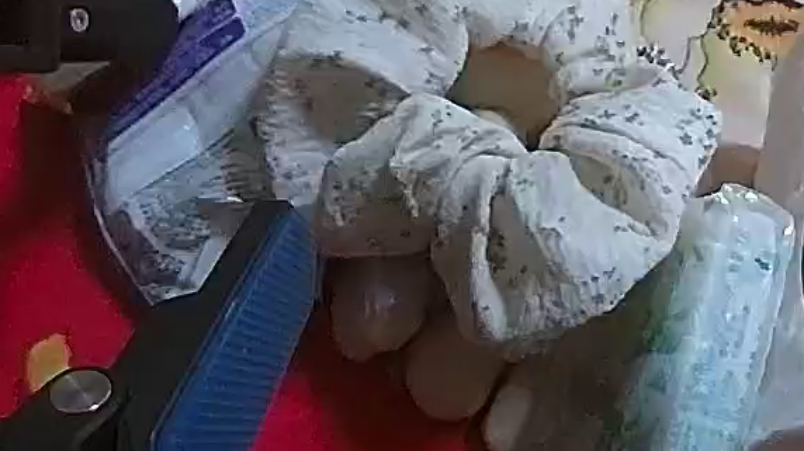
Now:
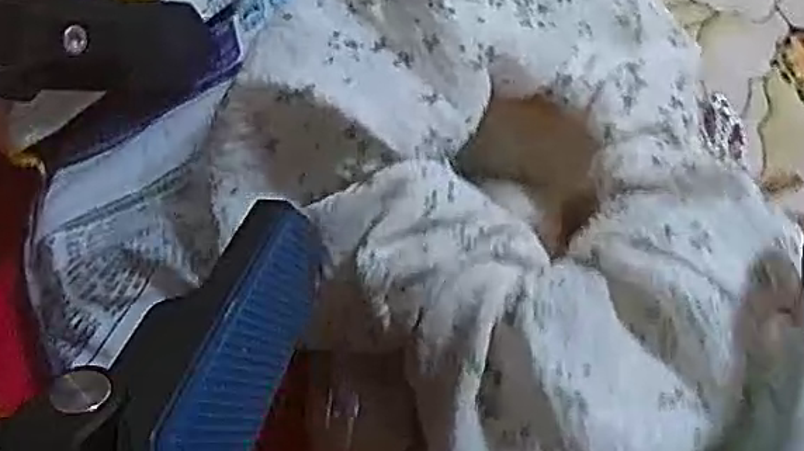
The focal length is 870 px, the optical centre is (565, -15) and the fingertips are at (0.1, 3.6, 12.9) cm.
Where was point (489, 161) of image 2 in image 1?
[473, 95]
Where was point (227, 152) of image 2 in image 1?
[274, 112]
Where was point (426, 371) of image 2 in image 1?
[446, 244]
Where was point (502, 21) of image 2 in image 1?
out of view
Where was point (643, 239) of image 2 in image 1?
[589, 121]
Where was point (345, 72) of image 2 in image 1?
[360, 39]
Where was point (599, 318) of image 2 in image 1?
[566, 184]
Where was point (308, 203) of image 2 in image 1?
[343, 145]
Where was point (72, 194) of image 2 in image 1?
[139, 162]
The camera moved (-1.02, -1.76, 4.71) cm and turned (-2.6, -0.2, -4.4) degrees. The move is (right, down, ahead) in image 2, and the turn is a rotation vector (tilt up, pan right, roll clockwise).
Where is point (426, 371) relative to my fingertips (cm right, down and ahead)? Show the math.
In image 1: (446, 244)
Lens distortion: too large to triangulate
Estimated depth ≈ 11.0 cm
Right of the camera ≈ -1.9 cm
Down from the camera ≈ 5.3 cm
Offset = (right, down, depth) − fingertips = (-1.9, 5.3, 11.0) − (0.1, 3.6, 12.9) = (-2.0, 1.7, -1.9) cm
If I closed now, would that point be between the fingertips? maybe
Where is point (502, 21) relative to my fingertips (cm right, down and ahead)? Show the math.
In image 1: out of view, so can't triangulate
Estimated depth ≈ 13.9 cm
Right of the camera = (x − centre x) × depth / focal length = (502 − 565) × 13.9 / 870 = -1.0 cm
Down from the camera = (y − centre y) × depth / focal length = (21 − (-15)) × 13.9 / 870 = 0.6 cm
Offset = (right, down, depth) − fingertips = (-1.0, 0.6, 13.9) − (0.1, 3.6, 12.9) = (-1.1, -3.0, 1.0) cm
If I closed now, would that point be between the fingertips? no
